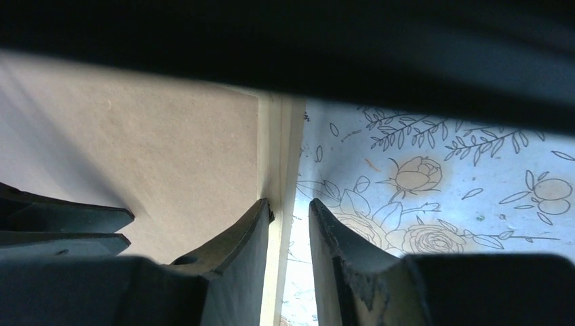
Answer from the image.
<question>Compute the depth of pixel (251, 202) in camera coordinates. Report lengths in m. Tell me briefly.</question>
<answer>0.183 metres from the camera.</answer>
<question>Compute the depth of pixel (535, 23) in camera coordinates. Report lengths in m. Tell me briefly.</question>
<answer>0.088 metres from the camera.</answer>
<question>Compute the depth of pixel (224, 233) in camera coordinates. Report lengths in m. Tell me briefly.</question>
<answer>0.095 metres from the camera.</answer>
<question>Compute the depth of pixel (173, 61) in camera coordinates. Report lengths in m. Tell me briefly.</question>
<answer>0.156 metres from the camera.</answer>
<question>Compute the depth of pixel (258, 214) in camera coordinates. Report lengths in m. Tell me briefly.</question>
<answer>0.112 metres from the camera.</answer>
